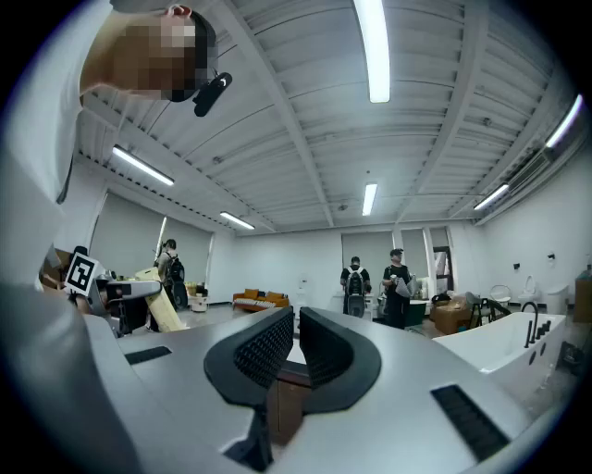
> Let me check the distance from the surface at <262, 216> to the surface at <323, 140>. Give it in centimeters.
276.0 cm
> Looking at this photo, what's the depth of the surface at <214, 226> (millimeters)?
4435 mm
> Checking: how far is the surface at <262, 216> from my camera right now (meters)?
3.910 m
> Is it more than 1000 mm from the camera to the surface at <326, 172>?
yes
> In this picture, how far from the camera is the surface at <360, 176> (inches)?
87.0 in
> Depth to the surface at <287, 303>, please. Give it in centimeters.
397.4 cm
